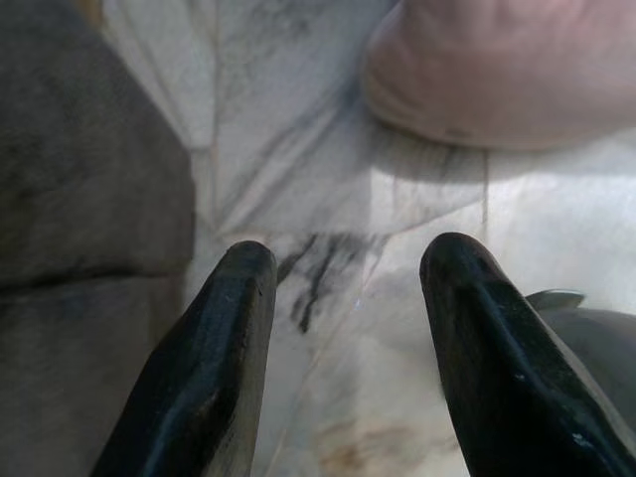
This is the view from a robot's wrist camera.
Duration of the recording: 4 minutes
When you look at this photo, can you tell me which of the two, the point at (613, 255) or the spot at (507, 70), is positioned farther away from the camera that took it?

The point at (613, 255) is further away.

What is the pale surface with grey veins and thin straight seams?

It is a tiled floor with a marble-like appearance.

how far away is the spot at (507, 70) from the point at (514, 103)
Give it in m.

0.060 m

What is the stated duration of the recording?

4 minutes

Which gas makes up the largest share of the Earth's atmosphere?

Nitrogen

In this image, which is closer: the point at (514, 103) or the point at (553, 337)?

The nearer one is the point at (553, 337).

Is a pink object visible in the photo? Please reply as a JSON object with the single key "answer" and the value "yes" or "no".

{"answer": "yes"}

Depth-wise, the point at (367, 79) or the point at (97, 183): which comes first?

That's the point at (97, 183).

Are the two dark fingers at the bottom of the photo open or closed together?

The two dark fingers are open, with a gap between them.

